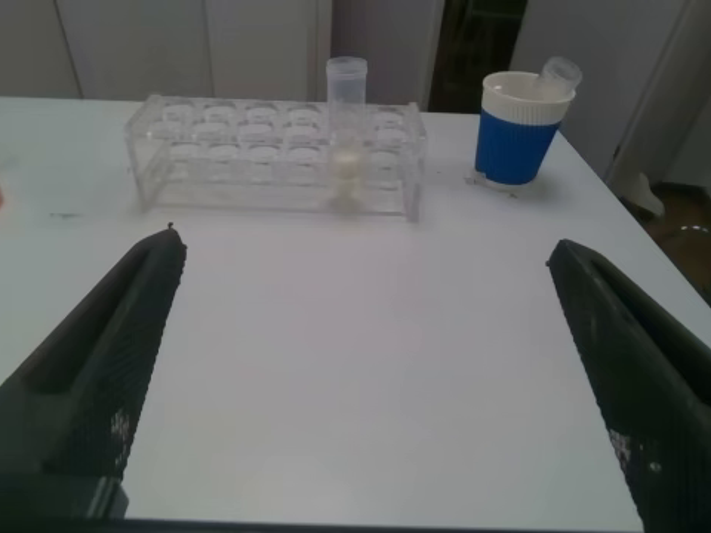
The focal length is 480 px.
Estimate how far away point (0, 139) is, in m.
0.51
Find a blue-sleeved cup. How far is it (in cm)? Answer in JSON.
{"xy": [523, 113], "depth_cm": 40.3}
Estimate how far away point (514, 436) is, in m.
0.26
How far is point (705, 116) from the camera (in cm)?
165.5
